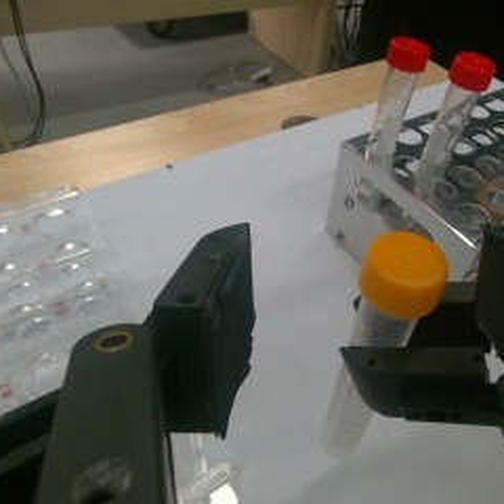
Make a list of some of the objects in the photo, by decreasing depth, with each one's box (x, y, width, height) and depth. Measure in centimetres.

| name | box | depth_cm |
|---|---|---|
| red-capped test tube | [365, 36, 65, 130] | 22.7 |
| red-capped test tube | [416, 52, 80, 143] | 22.0 |
| red-capped test tube | [321, 231, 128, 227] | 11.3 |

